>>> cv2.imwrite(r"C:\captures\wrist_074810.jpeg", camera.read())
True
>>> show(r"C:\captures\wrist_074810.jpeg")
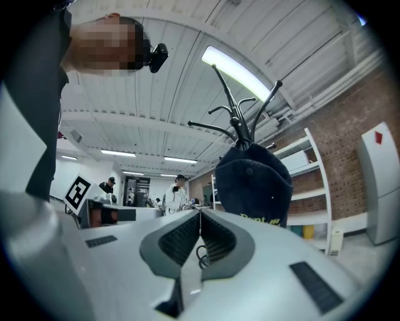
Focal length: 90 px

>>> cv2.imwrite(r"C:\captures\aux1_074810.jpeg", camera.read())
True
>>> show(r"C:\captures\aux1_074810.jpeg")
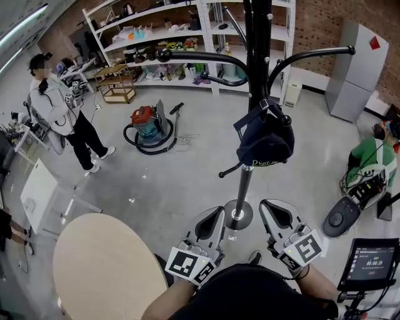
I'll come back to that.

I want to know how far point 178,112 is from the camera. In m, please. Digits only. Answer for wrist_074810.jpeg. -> 1.83
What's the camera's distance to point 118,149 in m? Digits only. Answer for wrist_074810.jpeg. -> 2.91
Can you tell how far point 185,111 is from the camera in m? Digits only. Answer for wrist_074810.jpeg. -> 1.82
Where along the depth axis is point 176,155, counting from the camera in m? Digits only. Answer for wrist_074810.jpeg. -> 3.65
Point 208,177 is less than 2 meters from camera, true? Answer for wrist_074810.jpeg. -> no
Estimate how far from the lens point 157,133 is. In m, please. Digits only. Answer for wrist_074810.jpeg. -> 2.38
